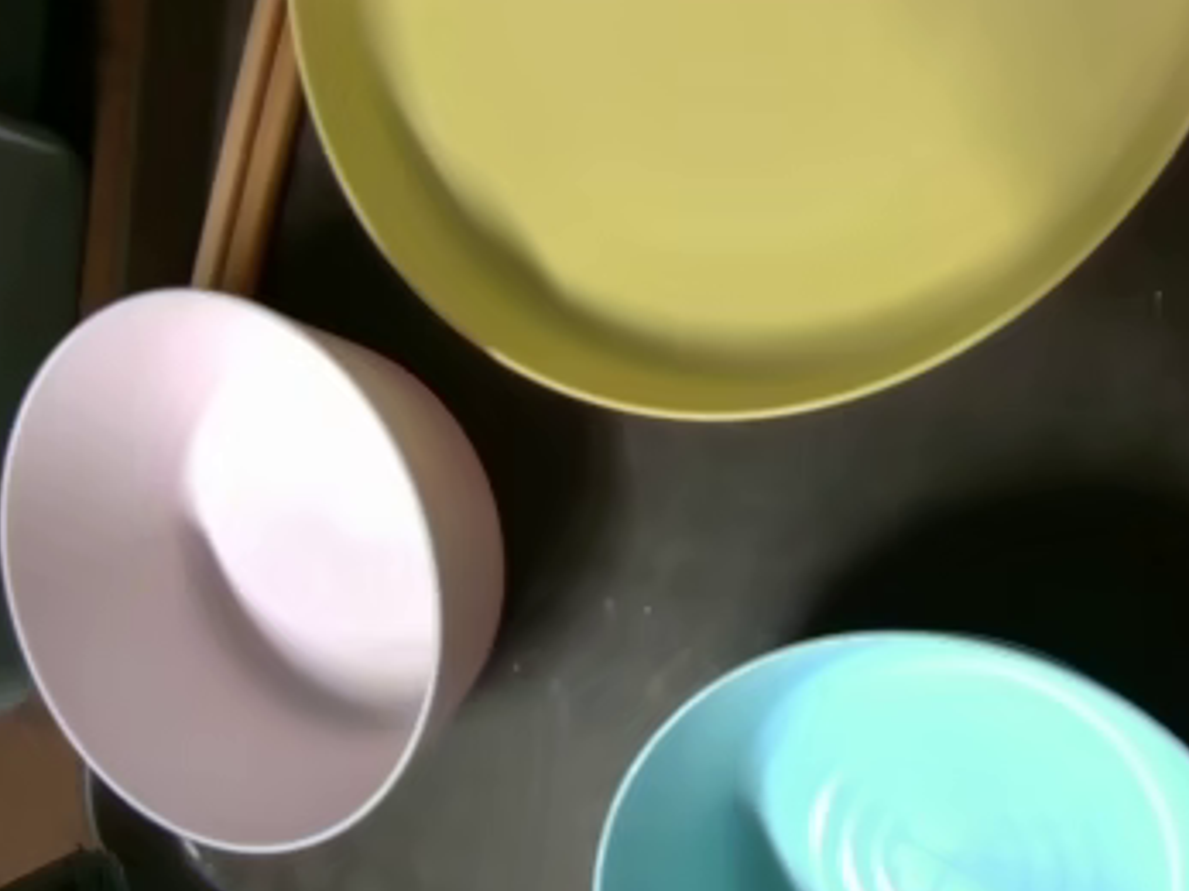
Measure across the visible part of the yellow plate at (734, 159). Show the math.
Physical size ≈ 15.8 cm
Opposite edges: (340, 176), (1153, 176)
Size in pixels = 1153 − 340 = 813 px
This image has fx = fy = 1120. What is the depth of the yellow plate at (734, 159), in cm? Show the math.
Distance = focal length × physical size ÷ size in pixels = 1120 × 15.8 ÷ 813 = 21.8 cm
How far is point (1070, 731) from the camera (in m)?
0.211
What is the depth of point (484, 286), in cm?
23.6
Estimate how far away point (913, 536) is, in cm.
22.1
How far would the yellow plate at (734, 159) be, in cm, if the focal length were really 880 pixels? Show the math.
Distance = focal length × physical size ÷ size in pixels = 880 × 15.8 ÷ 813 = 17.1 cm
